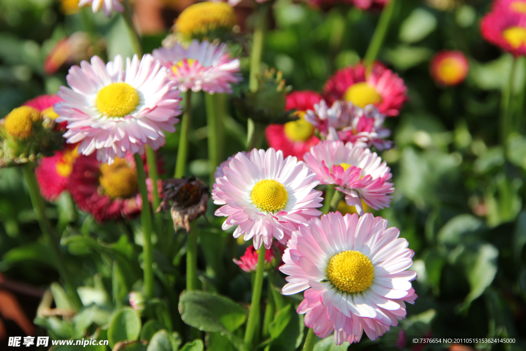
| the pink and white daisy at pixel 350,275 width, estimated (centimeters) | 3.9 |
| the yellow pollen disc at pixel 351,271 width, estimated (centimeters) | 1.3 |
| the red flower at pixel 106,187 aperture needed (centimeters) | 3.1 |
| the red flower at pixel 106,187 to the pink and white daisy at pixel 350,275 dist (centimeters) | 11.5 |
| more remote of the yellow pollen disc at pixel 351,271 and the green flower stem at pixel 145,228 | green flower stem |
